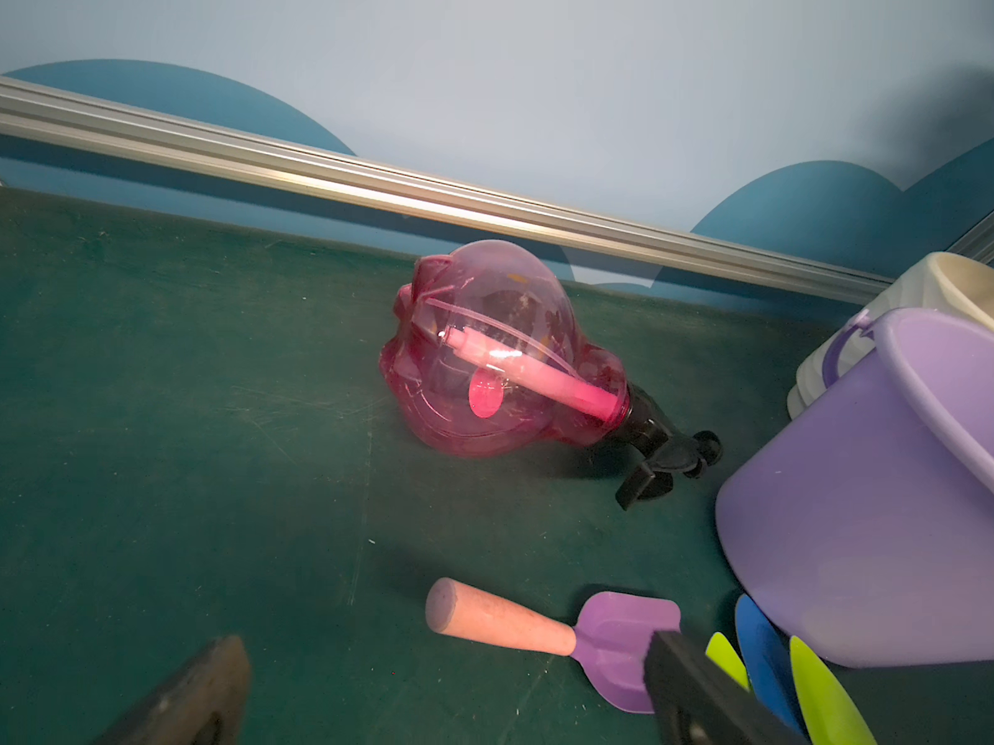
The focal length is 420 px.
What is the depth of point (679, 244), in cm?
48.9
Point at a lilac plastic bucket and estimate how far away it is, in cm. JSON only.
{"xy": [883, 518], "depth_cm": 23.4}
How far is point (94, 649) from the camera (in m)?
0.208
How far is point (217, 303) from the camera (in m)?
0.359
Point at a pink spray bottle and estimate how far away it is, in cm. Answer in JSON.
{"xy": [494, 370], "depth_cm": 25.2}
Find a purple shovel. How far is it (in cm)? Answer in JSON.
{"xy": [610, 637], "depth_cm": 27.4}
